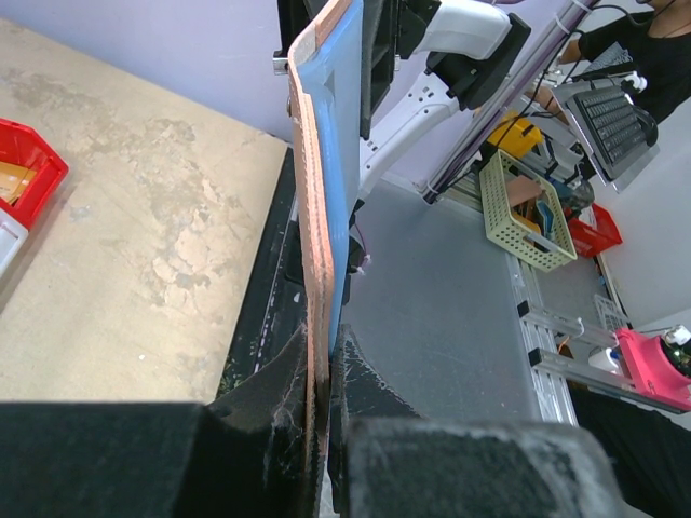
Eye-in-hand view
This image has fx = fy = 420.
Estimate how far from the lens the point at (658,278) is. Tell me briefly. 2.794 m.
Estimate how far from the lens the point at (313,209) is. Tell me briefly. 0.102 m.
Estimate how far from the lens the point at (297,489) is. Tell me briefly. 0.073 m.
Estimate how far from the lens the point at (99,465) is. Tell me briefly. 0.030 m.
Estimate how far from the lens the point at (259,106) is. Tell me briefly. 0.862 m.
Estimate how far from the lens the point at (156,165) is. Tell me briefly. 0.684 m.
